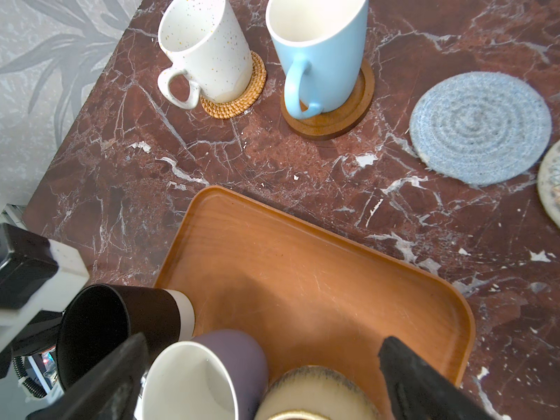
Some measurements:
- the spot at column 41, row 102 or the spot at column 421, row 312 in front: the spot at column 421, row 312
- depth excess of the spot at column 147, row 189 over the spot at column 323, row 243: 9.3 centimeters
- camera-to-tray at pixel column 295, row 272 distance: 25.8 centimeters
- estimated depth of the spot at column 88, row 401: 5.9 centimeters
